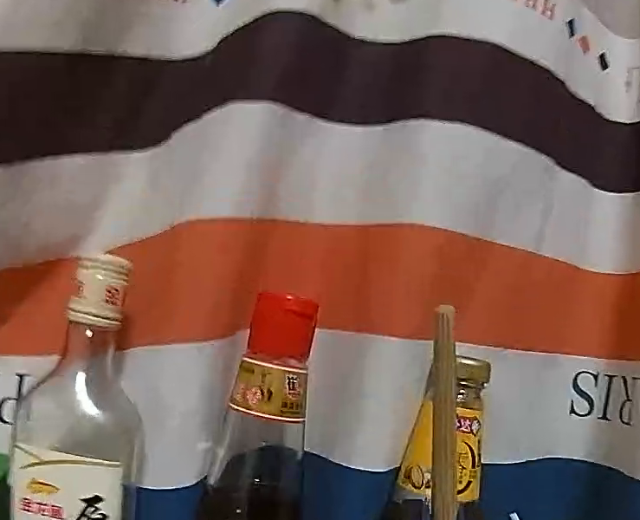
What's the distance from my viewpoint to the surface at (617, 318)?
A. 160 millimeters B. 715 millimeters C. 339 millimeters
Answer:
C
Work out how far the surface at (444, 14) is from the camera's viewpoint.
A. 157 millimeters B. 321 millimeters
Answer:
B
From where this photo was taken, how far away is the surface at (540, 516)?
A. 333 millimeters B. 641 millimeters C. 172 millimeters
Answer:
A
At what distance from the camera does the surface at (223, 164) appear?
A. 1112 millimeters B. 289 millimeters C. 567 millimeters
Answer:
B
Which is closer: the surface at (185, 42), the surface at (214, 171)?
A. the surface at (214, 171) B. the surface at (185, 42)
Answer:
A
